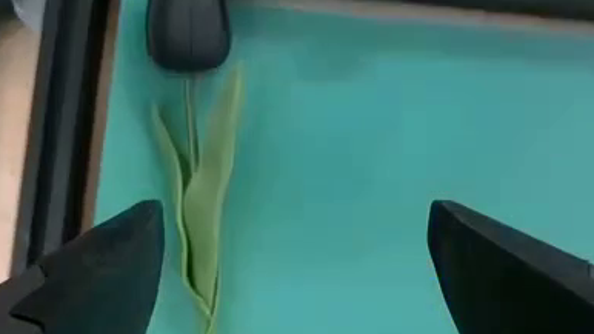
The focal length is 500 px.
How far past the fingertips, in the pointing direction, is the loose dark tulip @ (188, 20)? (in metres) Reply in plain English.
Along the gripper's pointing direction, the loose dark tulip @ (188, 20) lies ahead of the fingertips by 0.101 m.

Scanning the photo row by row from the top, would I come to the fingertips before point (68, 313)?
Yes.

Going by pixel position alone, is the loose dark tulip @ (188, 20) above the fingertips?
Yes.

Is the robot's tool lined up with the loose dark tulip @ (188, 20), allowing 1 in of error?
no

